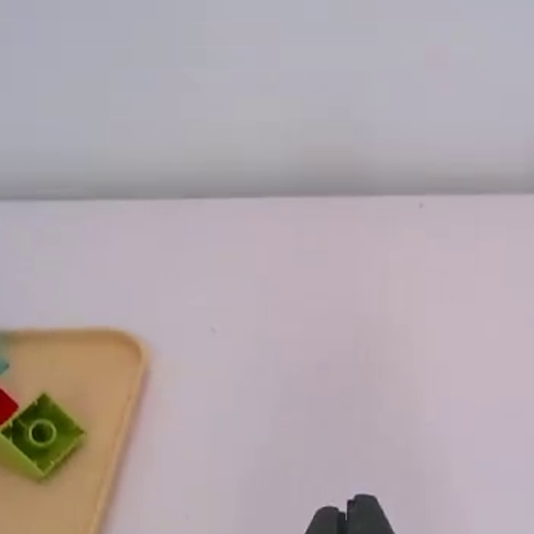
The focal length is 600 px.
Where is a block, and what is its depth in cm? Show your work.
Location: (35, 441)
Endpoints: (13, 419), (58, 464)
Apparent size = sqrt((58 - 13)^2 + (464 - 419)^2) = 64 px
Real size ≈ 3.2 cm
Distance from the camera = focal length * real size / apparent size = 600 * 3.2 / 64 = 30.0 cm
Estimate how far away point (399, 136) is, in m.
0.539
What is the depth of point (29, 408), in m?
0.300
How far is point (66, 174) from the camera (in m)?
0.549
